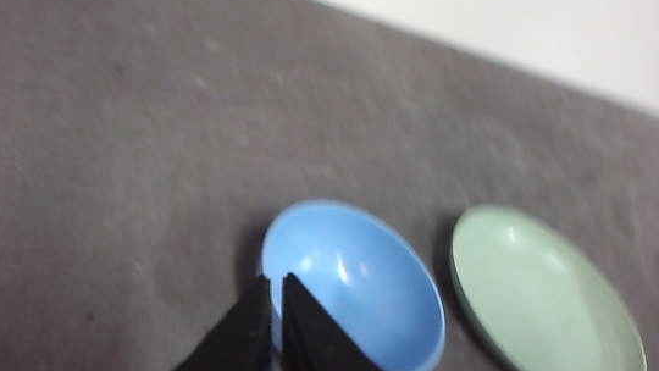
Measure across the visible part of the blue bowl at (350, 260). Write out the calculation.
Real span ≈ 13.4 cm
Edges: (261, 261), (444, 315)
Span in the image = √((444 − 261)² + (315 − 261)²) = 191 px
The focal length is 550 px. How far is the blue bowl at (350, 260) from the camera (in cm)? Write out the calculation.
Distance = focal length × real span / span in the image = 550 × 13.4 / 191 = 38.6 cm
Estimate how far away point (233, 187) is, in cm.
45.9
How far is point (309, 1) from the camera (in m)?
0.77
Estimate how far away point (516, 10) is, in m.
0.85
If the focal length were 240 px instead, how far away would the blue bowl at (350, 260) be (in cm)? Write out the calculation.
Distance = focal length × real span / span in the image = 240 × 13.4 / 191 = 16.8 cm
